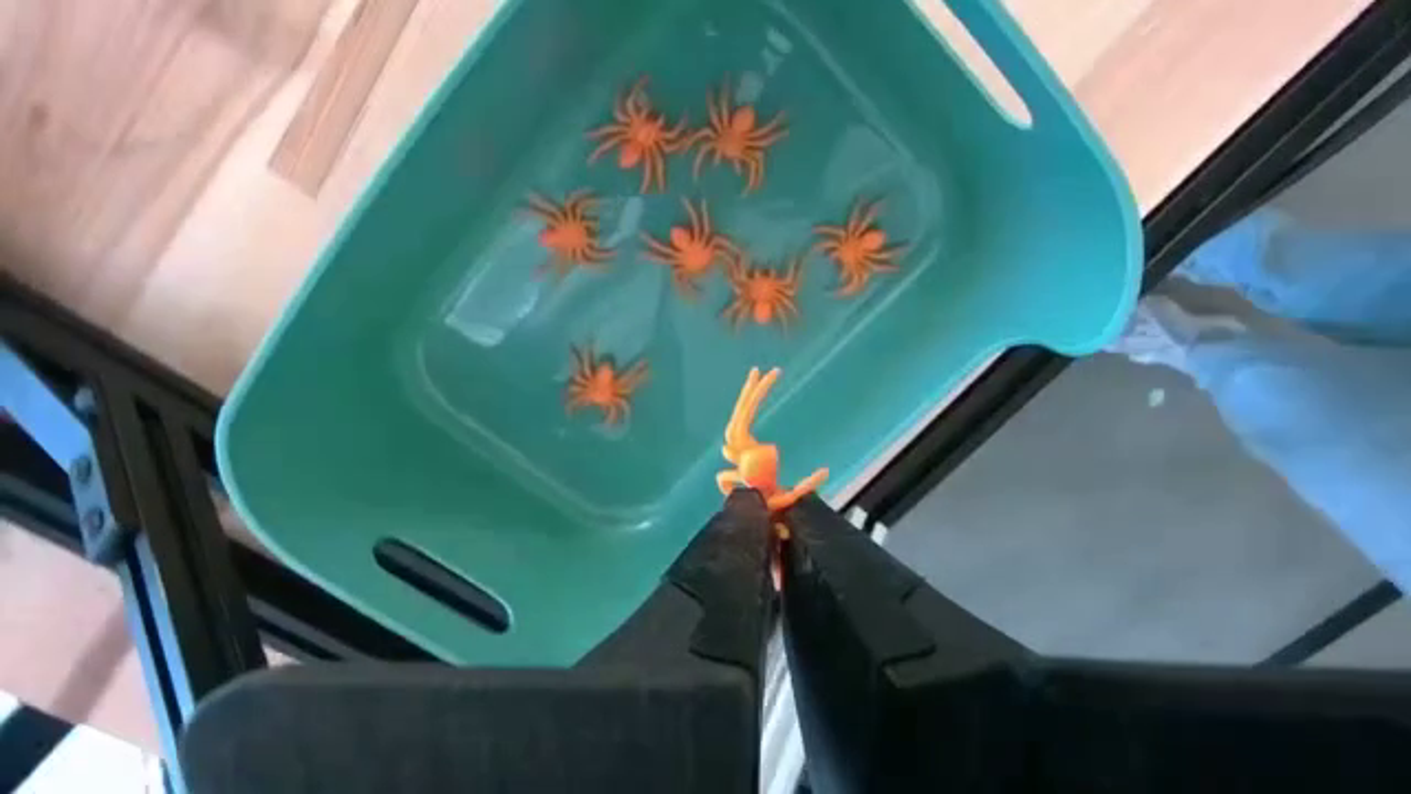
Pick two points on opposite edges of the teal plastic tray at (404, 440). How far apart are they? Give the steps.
Actual span ≈ 20.6 cm
Edges: (241, 512), (1023, 41)
Span in the image = √((1023 - 241)² + (512 - 41)²) = 913 px
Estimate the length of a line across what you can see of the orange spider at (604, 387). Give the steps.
Actual span ≈ 2.2 cm
Edges: (569, 379), (631, 394)
Span in the image = √((631 - 569)² + (394 - 379)²) = 64 px
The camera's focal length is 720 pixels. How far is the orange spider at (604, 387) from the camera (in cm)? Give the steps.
Distance = focal length × actual span / span in the image = 720 × 2.2 / 64 = 24.8 cm
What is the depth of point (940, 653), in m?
0.060
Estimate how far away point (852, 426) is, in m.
0.225
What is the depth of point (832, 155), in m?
0.218
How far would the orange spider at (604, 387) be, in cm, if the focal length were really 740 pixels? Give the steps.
Distance = focal length × actual span / span in the image = 740 × 2.2 / 64 = 25.4 cm
